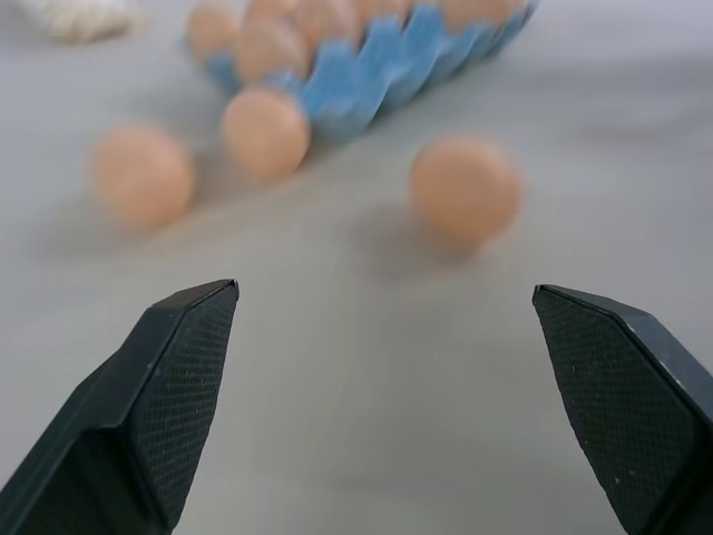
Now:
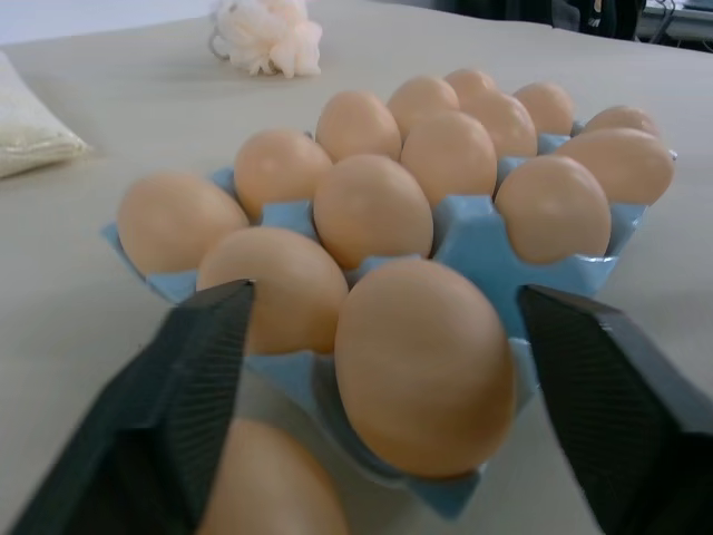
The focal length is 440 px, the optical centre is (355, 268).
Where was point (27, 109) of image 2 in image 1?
out of view
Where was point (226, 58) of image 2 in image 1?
out of view
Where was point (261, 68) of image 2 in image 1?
out of view
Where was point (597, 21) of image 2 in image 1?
out of view
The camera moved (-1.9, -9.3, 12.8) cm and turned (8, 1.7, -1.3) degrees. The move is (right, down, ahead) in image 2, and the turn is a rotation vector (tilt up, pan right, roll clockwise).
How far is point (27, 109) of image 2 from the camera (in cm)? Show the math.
Match in image 1: out of view, so can't triangulate
Depth by eye ~ 26.0 cm
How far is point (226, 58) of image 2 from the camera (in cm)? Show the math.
Match in image 1: out of view, so can't triangulate
Depth by eye ~ 44.1 cm
